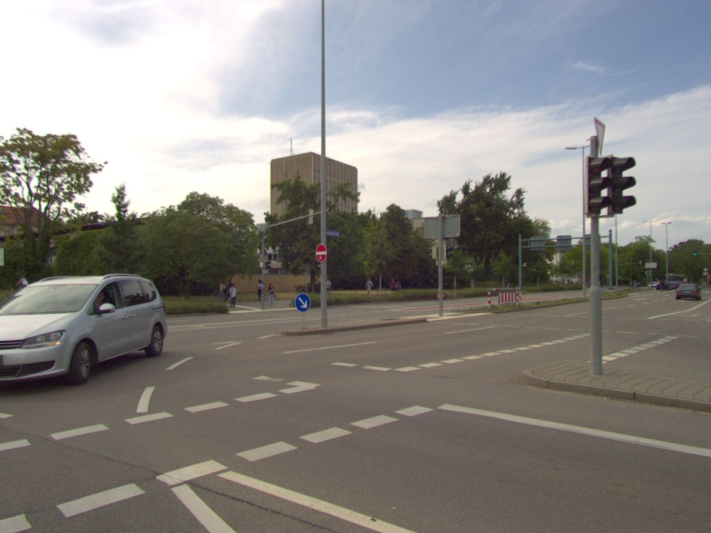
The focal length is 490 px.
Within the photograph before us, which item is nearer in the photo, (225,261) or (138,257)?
(138,257)

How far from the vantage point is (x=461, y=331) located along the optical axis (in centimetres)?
1540

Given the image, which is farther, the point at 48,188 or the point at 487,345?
the point at 48,188

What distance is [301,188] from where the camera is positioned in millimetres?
46262

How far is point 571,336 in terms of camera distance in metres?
13.7

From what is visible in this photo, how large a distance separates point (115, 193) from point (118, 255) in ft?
10.4

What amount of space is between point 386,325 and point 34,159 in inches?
1822

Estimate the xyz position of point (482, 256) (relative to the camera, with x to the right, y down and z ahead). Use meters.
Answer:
(20.50, -1.57, 81.79)

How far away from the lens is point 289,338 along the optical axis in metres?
14.0

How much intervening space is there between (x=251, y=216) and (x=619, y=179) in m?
30.4

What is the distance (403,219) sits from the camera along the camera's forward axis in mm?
65039

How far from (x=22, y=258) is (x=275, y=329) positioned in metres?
43.4

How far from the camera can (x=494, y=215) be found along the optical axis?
255 feet

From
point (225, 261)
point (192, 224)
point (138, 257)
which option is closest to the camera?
point (138, 257)

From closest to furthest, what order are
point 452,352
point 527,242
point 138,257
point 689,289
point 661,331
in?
1. point 452,352
2. point 661,331
3. point 138,257
4. point 689,289
5. point 527,242

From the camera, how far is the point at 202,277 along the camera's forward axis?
32.7 metres

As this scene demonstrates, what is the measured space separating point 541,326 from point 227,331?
1075 cm

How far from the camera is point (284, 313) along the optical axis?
2911 centimetres

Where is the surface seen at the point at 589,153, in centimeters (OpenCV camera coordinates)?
(332, -157, 731)

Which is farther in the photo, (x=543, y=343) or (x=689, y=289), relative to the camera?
(x=689, y=289)

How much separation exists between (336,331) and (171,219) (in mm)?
23385

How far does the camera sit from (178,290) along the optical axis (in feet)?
121

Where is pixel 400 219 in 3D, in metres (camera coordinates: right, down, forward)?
(5.67, -5.88, 63.87)
